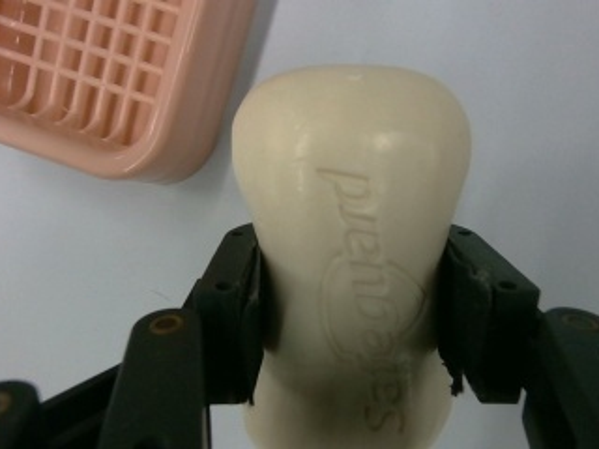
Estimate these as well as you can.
Between the point at x=321, y=143 and the pink soap dish seen at x=87, y=85, which is at greater depth? Write "not visible" for anything that's not in the picture.
Answer:
The more distant is the pink soap dish seen at x=87, y=85.
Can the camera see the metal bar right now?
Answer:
nope
distance from camera to the white worktop seen at x=592, y=141? Write "not visible" for anything that's not in the picture.
Answer:
I'd estimate 0.132 m.
i need the depth for the point at x=120, y=236
Answer:
Around 0.161 m.
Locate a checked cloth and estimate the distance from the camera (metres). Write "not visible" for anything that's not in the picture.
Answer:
not visible
